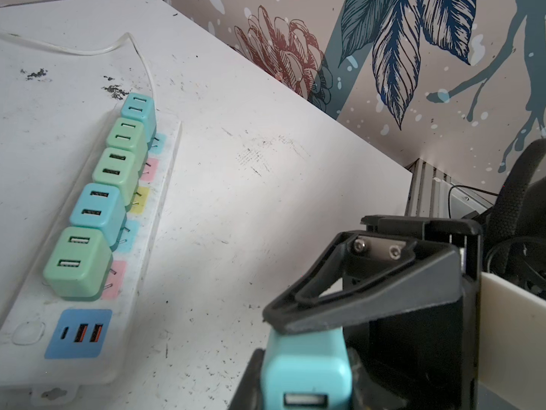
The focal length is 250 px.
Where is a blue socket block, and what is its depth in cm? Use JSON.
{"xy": [306, 366], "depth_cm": 6.9}
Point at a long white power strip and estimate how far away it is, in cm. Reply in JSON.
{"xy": [15, 366], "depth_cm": 17.7}
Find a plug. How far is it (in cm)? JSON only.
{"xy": [80, 258], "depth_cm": 18.7}
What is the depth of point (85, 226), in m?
0.201
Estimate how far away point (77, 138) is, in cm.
31.7
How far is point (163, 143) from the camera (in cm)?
32.4
